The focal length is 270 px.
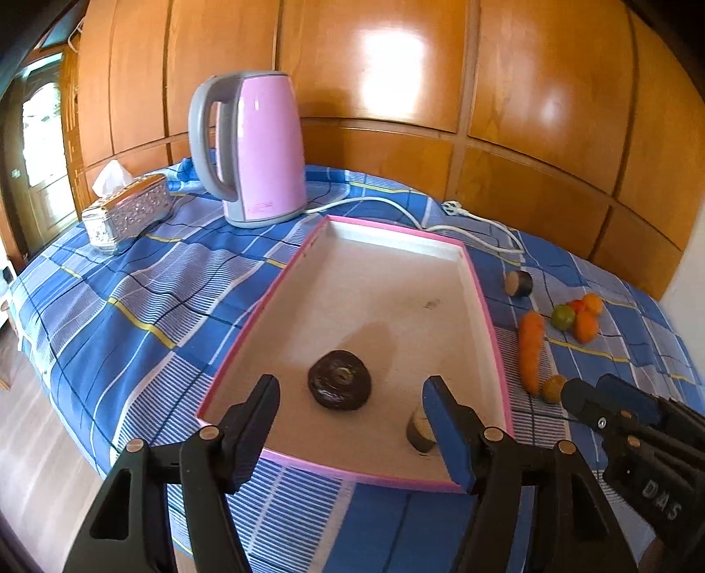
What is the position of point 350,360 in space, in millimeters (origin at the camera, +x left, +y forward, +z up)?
(-1, 178, -35)

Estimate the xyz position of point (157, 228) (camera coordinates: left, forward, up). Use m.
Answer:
(0.364, 0.403, 0.149)

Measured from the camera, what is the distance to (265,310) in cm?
20.6

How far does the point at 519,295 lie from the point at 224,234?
41.7cm

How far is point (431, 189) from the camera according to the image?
1.616 ft

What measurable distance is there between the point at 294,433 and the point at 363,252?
23.7 cm

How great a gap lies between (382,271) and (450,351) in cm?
12.7

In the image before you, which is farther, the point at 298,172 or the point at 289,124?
the point at 298,172

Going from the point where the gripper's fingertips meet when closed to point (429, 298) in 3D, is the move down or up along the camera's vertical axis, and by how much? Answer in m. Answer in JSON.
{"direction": "up", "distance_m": 0.043}

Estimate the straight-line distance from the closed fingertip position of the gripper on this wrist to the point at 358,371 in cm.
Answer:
4.3

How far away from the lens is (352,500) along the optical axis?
0.128m

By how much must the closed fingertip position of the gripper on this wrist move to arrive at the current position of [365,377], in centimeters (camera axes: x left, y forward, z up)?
(-1.0, 4.0, -1.1)

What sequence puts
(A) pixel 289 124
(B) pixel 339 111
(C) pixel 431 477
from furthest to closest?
(B) pixel 339 111 > (A) pixel 289 124 > (C) pixel 431 477

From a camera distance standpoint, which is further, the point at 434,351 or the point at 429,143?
the point at 429,143

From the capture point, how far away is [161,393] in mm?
165

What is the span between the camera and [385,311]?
0.253 m

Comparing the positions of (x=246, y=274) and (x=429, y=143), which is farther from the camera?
(x=429, y=143)

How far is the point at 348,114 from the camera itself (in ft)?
1.430

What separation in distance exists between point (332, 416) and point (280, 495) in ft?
0.210

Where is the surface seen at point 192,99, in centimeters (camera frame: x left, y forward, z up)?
(19.0, 21.3, 25.1)

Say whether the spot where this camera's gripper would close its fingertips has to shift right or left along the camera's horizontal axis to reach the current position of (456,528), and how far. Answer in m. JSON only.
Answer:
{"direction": "right", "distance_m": 0.064}

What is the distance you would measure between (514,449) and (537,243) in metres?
0.508

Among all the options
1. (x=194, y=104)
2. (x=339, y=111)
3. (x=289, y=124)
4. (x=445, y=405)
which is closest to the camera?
(x=445, y=405)

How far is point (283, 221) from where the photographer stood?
1.279 ft

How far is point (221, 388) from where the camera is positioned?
151mm

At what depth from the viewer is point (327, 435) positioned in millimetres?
159

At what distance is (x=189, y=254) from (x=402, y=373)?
30.7 cm
